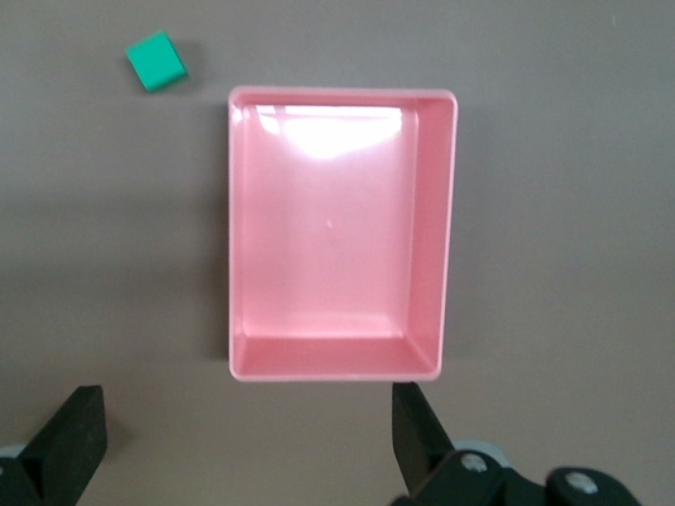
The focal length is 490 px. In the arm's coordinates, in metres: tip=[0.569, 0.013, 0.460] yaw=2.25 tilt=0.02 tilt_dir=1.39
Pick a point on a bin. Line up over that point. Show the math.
Bin: pixel (436, 235)
Where the gripper would land: (264, 211)
Error right in the image ≈ 0.198 m
Error up in the image ≈ -0.024 m
Image right, in the arm's axes = (cos(yaw), sin(yaw)) = (cos(2.25), sin(2.25)) = (-0.628, 0.778)
Image up, in the arm's axes = (-sin(yaw), cos(yaw)) = (-0.778, -0.628)
Move = error right * image right + error up * image up = 0.198 * (-0.628, 0.778) + (-0.024) * (-0.778, -0.628) = (-0.106, 0.169) m
New position = tip + move = (0.569, 0.013) + (-0.106, 0.169) = (0.463, 0.182) m
Length of the move = sqrt((-0.106)^2 + 0.169^2) = 0.199 m
Lined up before moving (within 0.02 m)? 0.199 >= 0.02, so no
